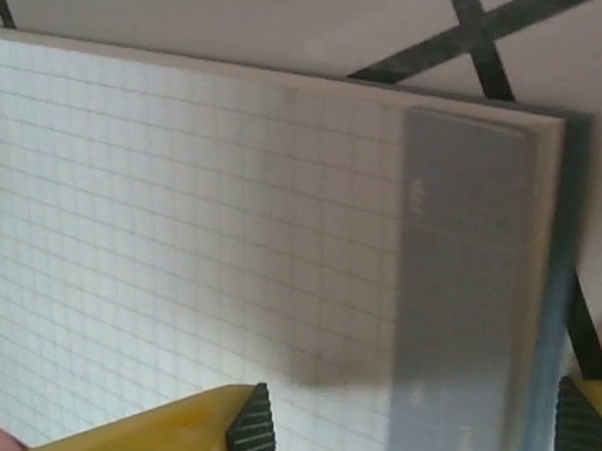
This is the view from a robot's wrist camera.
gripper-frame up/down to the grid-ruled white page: Up: 0.5 inches
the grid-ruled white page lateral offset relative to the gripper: Left: 1.7 inches
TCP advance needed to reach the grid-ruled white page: 1.2 inches
